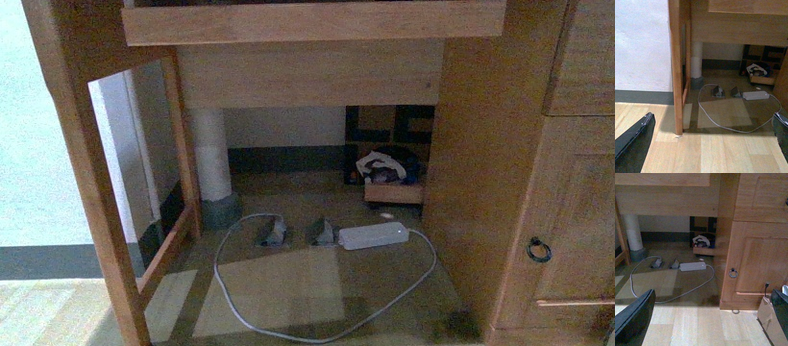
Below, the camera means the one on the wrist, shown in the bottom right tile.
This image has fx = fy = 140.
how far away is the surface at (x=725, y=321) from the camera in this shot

0.755 meters

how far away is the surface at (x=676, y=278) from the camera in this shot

1.049 meters

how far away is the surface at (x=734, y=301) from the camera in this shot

0.791 meters

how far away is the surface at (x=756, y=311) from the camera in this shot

0.811 meters

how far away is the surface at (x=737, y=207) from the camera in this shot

0.549 meters

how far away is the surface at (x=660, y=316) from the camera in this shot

0.770 meters

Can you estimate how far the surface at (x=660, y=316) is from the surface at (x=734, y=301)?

0.414 meters

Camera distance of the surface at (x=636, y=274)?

1.070 meters

